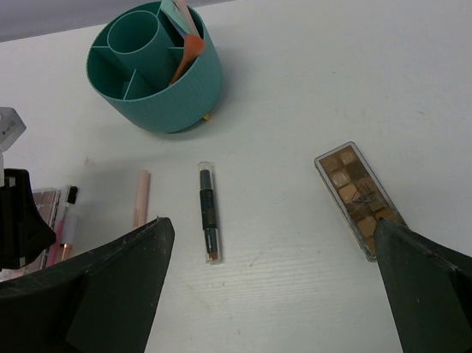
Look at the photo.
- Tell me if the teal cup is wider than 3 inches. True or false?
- True.
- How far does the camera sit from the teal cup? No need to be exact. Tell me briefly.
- 15 inches.
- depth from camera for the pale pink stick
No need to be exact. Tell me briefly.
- 17 inches or so.
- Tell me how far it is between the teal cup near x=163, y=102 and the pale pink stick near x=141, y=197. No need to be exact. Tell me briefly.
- Roughly 5 inches in a straight line.
